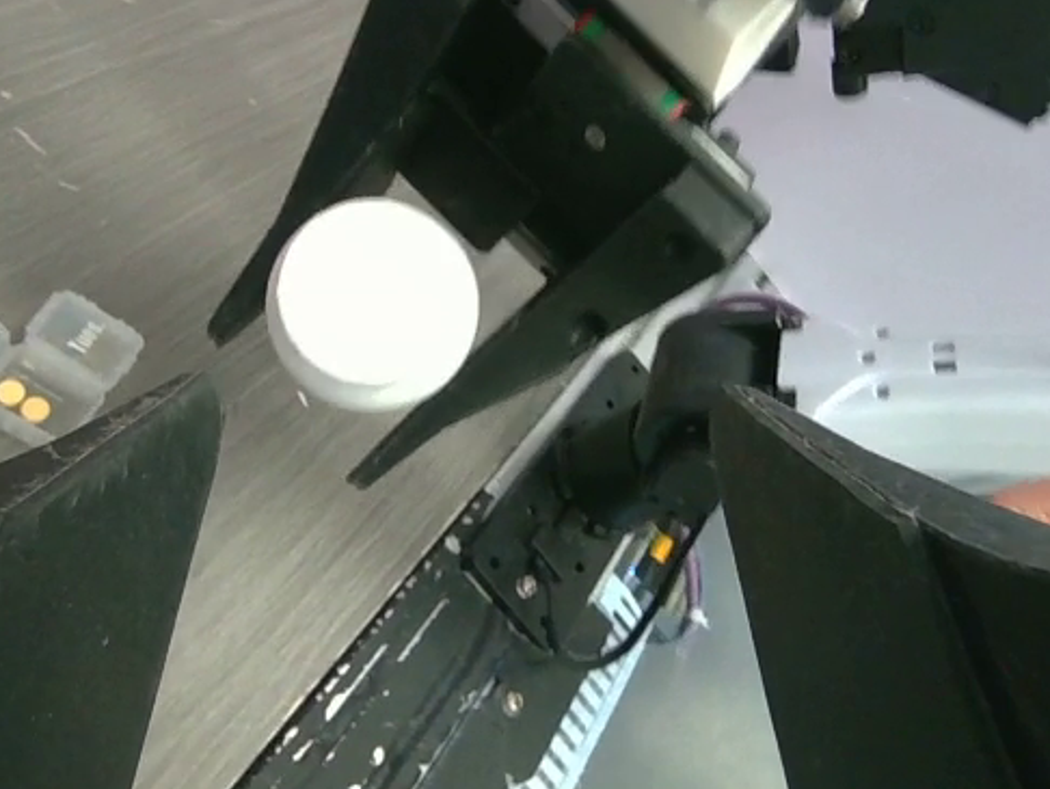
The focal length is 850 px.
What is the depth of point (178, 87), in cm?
44.1
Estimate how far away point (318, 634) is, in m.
0.364
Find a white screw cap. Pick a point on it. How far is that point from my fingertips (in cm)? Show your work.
Where the fingertips would meet: at (463, 398), depth ≈ 14.9 cm
White screw cap: at (372, 310), depth ≈ 17.9 cm
Ahead = object depth - fingertip depth = 17.9 - 14.9 = 3.0 cm
Right of the fingertips ≈ -1.9 cm
Down from the fingertips ≈ -1.5 cm
Straight-line distance = √(ahead² + right² + down²) = √(3.0² + (-1.9)² + (-1.5)²) = 3.9 cm
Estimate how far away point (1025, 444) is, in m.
0.330
